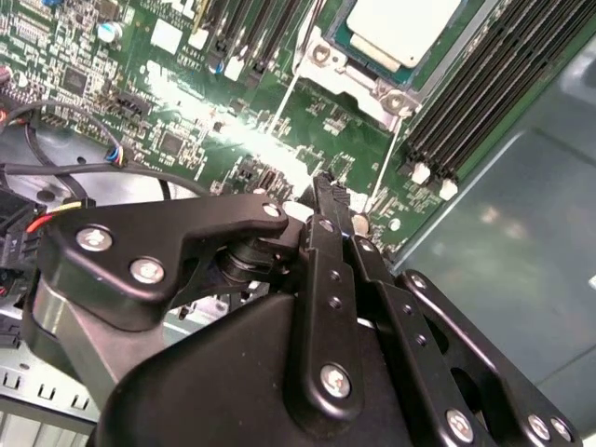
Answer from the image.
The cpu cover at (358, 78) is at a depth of 7.4in.
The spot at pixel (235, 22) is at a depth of 7.0in.
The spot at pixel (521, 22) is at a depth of 7.1in.
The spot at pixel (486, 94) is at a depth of 7.7in.
